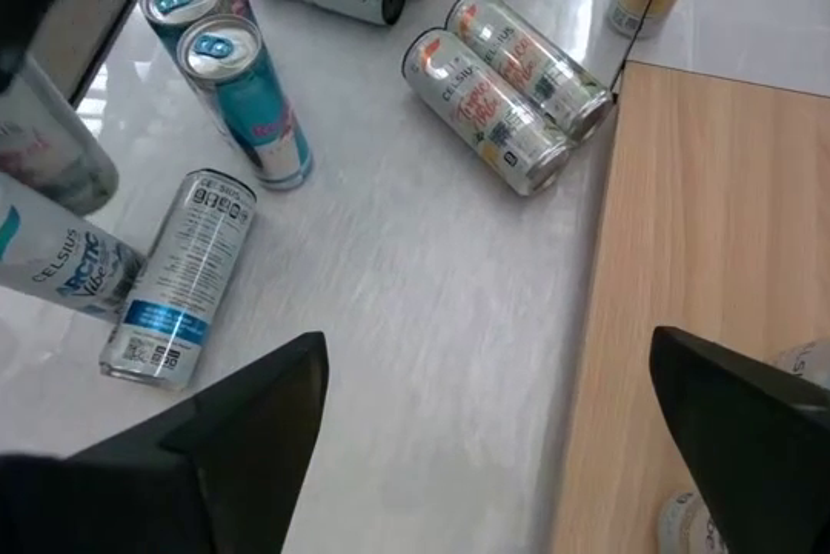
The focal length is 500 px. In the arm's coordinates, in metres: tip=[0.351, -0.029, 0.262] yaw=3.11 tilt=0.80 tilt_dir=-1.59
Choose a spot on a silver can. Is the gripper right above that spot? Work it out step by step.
Silver can: at (489, 25)
Where the gripper would land: (458, 464)
Offset right in the picture ≈ 0.028 m
Offset up in the picture ≈ 0.337 m
Picture right, in the arm's axes = (cos(yaw), sin(yaw)) = (cos(3.11), sin(3.11)) = (-1.000, 0.032)
Picture up, in the arm's axes = (-sin(yaw), cos(yaw)) = (-0.032, -1.000)
Move = offset right × picture right + offset up × picture up = 0.028 × (-1.000, 0.032) + 0.337 × (-0.032, -1.000) = (-0.039, -0.336) m
New position = tip + move = (0.351, -0.029) + (-0.039, -0.336) = (0.312, -0.365) m
Length of the move = √((-0.039)² + (-0.336)²) = 0.338 m
Lined up (within 0.02 m)? 0.338 ≥ 0.02, so no
